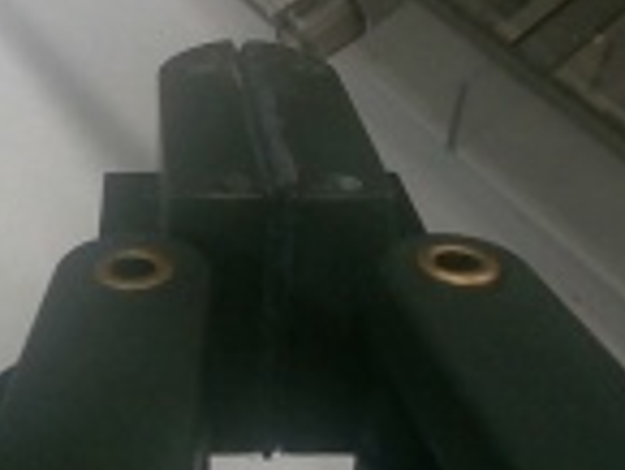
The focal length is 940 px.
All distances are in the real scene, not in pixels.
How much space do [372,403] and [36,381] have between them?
3.3 centimetres

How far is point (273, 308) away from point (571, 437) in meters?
0.03

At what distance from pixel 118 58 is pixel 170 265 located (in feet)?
0.58

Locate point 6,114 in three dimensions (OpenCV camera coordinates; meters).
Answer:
(-0.079, -0.031, 0.233)

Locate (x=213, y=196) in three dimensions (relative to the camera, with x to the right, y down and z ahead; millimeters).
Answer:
(-9, -4, 83)

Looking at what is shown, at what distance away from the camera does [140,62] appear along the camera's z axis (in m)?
0.24

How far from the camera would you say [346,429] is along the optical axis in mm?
91

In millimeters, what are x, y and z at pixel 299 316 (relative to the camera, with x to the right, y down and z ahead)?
(-2, 7, 87)

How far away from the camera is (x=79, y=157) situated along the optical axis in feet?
0.74

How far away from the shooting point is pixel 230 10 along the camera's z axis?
0.807 ft

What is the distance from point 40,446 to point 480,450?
0.03 m

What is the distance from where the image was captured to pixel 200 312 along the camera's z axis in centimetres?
7.0

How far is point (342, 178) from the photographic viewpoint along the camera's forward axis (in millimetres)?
87

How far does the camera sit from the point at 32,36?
0.24 meters

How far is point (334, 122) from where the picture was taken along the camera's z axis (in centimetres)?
9.8

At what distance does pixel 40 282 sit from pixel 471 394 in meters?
0.17

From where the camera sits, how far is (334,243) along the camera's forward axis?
0.09 meters
